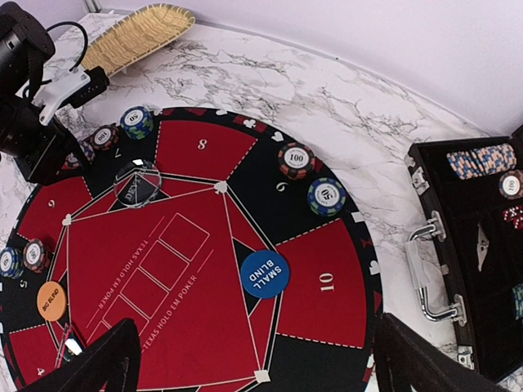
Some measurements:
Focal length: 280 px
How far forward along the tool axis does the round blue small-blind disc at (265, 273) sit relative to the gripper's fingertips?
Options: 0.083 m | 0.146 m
0.146 m
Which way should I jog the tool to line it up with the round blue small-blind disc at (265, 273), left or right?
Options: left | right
right
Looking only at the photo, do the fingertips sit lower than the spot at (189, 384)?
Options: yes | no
no
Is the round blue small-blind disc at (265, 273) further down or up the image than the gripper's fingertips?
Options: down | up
up
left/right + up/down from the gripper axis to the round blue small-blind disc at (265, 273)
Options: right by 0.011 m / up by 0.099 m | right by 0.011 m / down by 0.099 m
right by 0.011 m / down by 0.099 m
